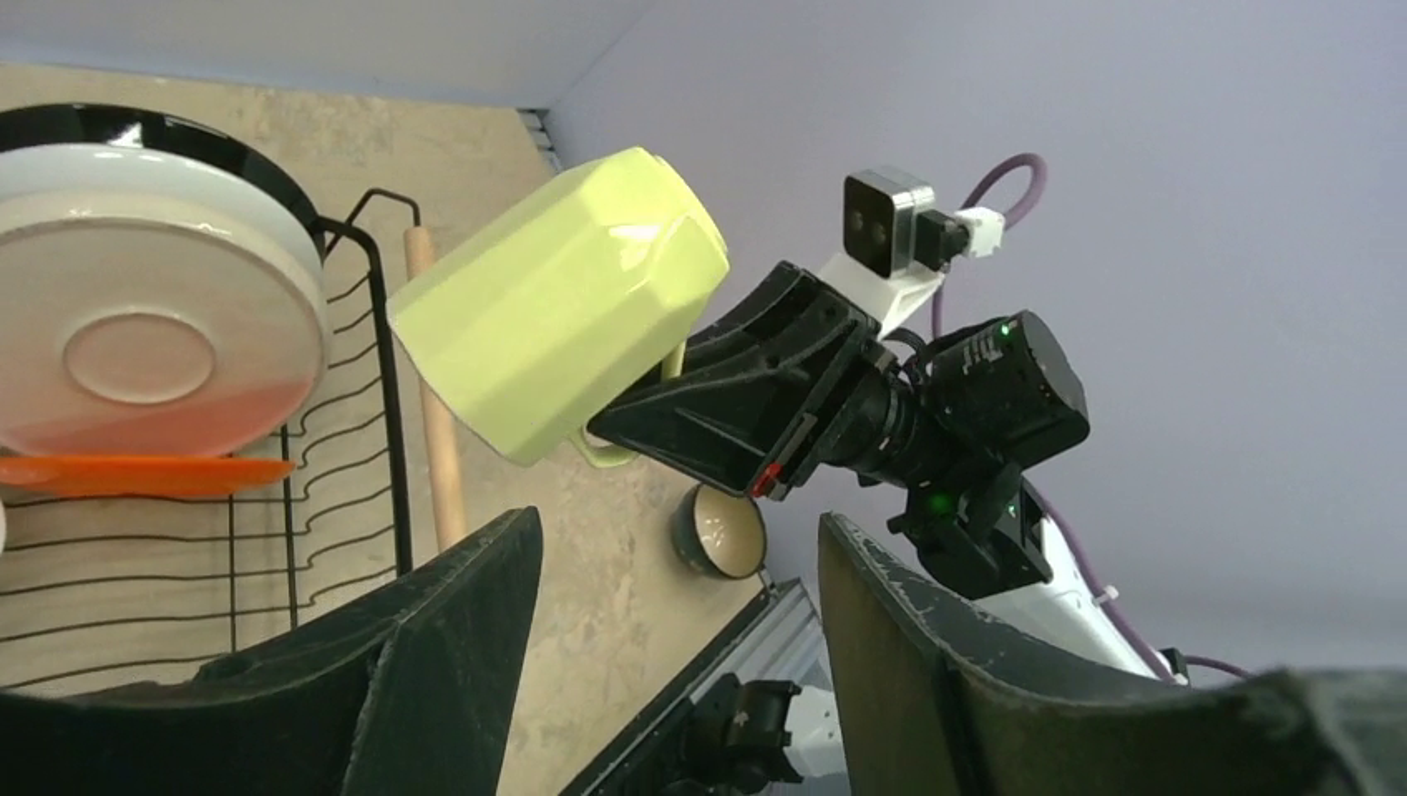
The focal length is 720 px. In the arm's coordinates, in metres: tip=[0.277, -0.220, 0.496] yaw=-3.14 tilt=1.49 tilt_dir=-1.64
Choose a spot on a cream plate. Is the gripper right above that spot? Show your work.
Cream plate: at (163, 310)
Spot straight below the gripper: (128, 769)
Error right in the picture ≈ -0.101 m (as if seen from straight overhead; perspective puts the point's pixel right of the landing spot)
Error up in the picture ≈ 0.216 m
Picture right, in the arm's axes = (cos(yaw), sin(yaw)) = (cos(-3.14), sin(-3.14)) = (-1.000, -0.002)
Picture up, in the arm's axes = (-sin(yaw), cos(yaw)) = (0.002, -1.000)
Move = error right · picture right + error up · picture up = -0.101 · (-1.000, -0.002) + 0.216 · (0.002, -1.000) = (0.101, -0.216) m
New position = tip + move = (0.277, -0.220) + (0.101, -0.216) = (0.378, -0.436) m
Length of the move = √(0.101² + (-0.216)²) = 0.238 m
Lined up (within 0.02 m)? 0.238 ≥ 0.02, so no
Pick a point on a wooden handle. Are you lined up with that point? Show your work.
Wooden handle: at (447, 488)
Spot straight below the gripper: (128, 769)
Error right in the picture ≈ 0.068 m
Error up in the picture ≈ 0.144 m
Picture right, in the arm's axes = (cos(yaw), sin(yaw)) = (cos(-3.14), sin(-3.14)) = (-1.000, -0.002)
Picture up, in the arm's axes = (-sin(yaw), cos(yaw)) = (0.002, -1.000)
Move = error right · picture right + error up · picture up = 0.068 · (-1.000, -0.002) + 0.144 · (0.002, -1.000) = (-0.068, -0.144) m
New position = tip + move = (0.277, -0.220) + (-0.068, -0.144) = (0.209, -0.364) m
Length of the move = √((-0.068)² + (-0.144)²) = 0.159 m
Lined up (within 0.02 m)? 0.159 ≥ 0.02, so no
